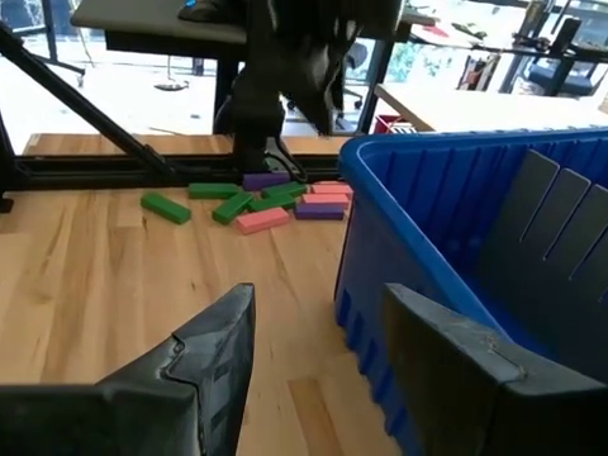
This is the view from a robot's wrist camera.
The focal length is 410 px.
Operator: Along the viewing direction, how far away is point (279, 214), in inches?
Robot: That's 23.7 inches.
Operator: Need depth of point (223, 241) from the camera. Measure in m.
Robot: It's about 0.551 metres away.
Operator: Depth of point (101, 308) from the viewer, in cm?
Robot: Looks like 42.6 centimetres.
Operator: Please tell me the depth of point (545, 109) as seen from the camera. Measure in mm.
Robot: Depth: 1250 millimetres.
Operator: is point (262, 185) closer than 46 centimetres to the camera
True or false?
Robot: false
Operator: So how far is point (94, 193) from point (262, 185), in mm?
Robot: Looks like 254 millimetres.
